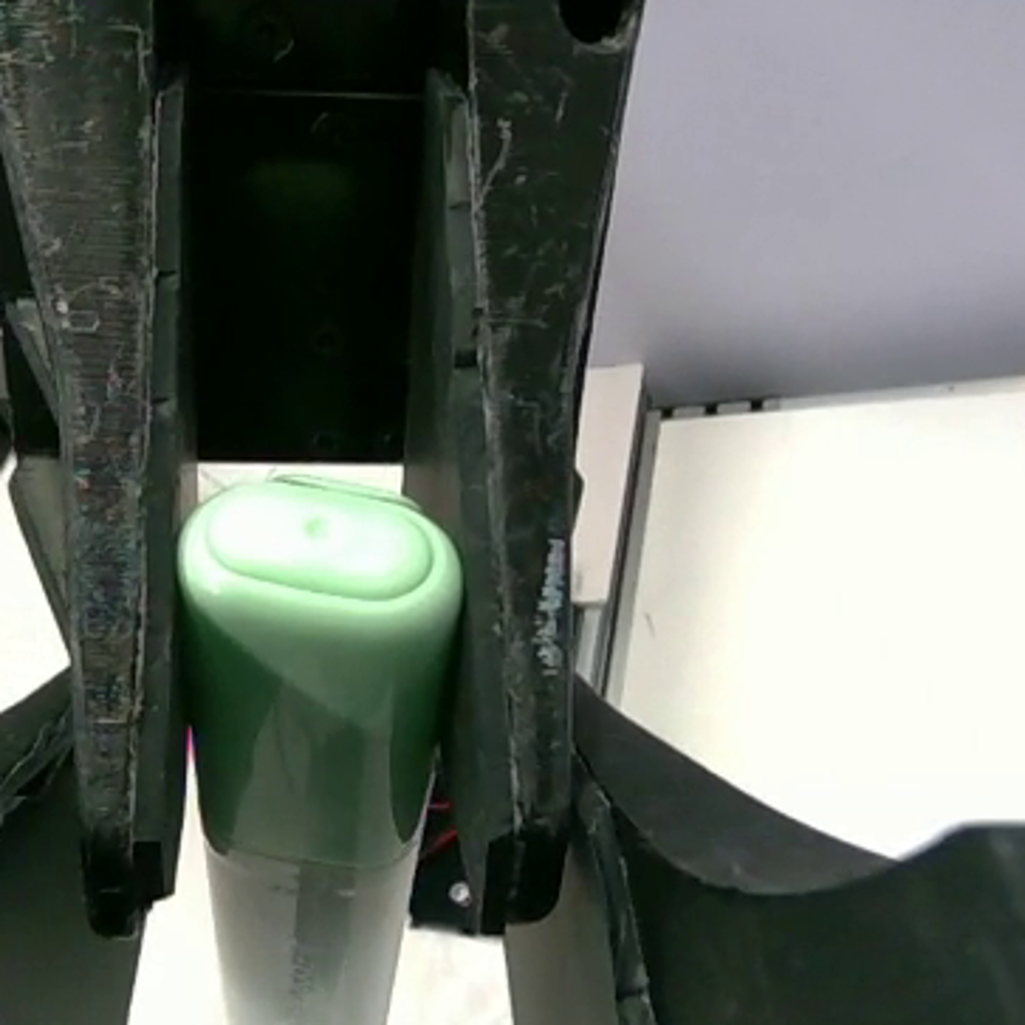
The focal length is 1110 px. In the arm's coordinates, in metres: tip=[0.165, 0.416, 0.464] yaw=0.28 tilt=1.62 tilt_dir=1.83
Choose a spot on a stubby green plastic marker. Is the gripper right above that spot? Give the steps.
Stubby green plastic marker: pixel (323, 594)
Where the gripper would land: (325, 636)
Gap right in the image ≈ 0.022 m
Gap up in the image ≈ -0.032 m (as if seen from straight overhead; perspective puts the point's pixel above the landing spot)
Image right, in the arm's axes = (cos(yaw), sin(yaw)) = (cos(0.28), sin(0.28)) = (0.961, 0.276)
Image up, in the arm's axes = (-sin(yaw), cos(yaw)) = (-0.276, 0.961)
Move = gap right × image right + gap up × image up = 0.022 × (0.961, 0.276) + (-0.032) × (-0.276, 0.961) = (0.030, -0.025) m
Goal = tip + move = (0.165, 0.416) + (0.030, -0.025) = (0.195, 0.391) m
Length of the move = √(0.030² + (-0.025)²) = 0.039 m
Lined up (within 0.02 m)? 0.039 ≥ 0.02, so no
